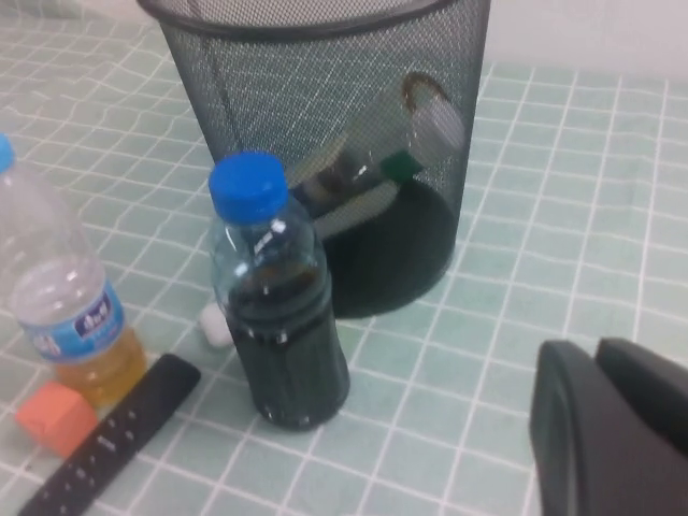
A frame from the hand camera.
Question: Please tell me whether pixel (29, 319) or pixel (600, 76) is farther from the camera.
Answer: Pixel (600, 76)

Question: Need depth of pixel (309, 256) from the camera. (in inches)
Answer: About 14.7 inches

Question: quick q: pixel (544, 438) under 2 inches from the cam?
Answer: No

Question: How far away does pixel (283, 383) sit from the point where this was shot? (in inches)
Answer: About 16.5 inches

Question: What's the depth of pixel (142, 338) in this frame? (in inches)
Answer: About 21.3 inches

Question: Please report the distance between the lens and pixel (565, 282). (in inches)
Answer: About 21.2 inches

